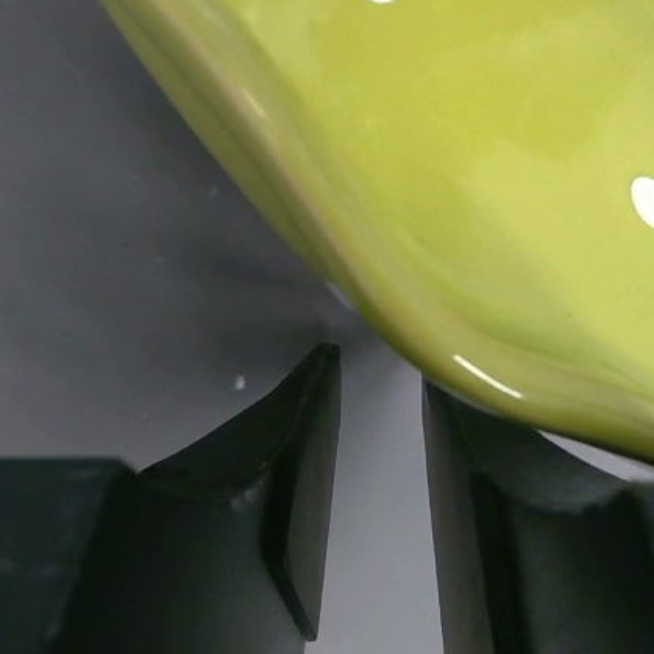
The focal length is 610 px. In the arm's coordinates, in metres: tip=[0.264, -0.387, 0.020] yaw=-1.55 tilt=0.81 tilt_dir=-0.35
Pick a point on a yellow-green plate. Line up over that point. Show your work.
Yellow-green plate: pixel (554, 131)
Going straight down, the gripper lands at: (371, 355)
Gap right in the image ≈ 0.044 m
Gap up in the image ≈ 0.055 m
Image right, in the arm's axes = (cos(yaw), sin(yaw)) = (cos(-1.55), sin(-1.55)) = (0.021, -1.000)
Image up, in the arm's axes = (-sin(yaw), cos(yaw)) = (1.000, 0.021)
Move = gap right × image right + gap up × image up = 0.044 × (0.021, -1.000) + 0.055 × (1.000, 0.021) = (0.056, -0.043) m
Goal = tip + move = (0.264, -0.387) + (0.056, -0.043) = (0.320, -0.430) m
Distance to move = √(0.056² + (-0.043)²) = 0.071 m
Lined up already (within 0.02 m)? 0.071 ≥ 0.02, so no
